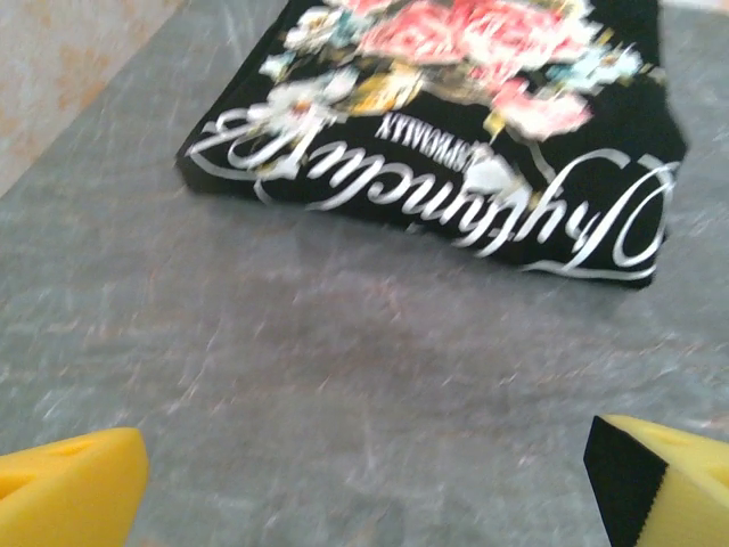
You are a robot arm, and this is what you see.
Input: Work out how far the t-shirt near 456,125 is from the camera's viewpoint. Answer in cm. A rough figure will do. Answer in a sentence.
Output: The depth is 20 centimetres.
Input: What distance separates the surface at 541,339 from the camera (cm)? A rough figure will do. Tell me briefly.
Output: 20 centimetres, roughly.
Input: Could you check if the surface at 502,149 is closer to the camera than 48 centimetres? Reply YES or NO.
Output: YES
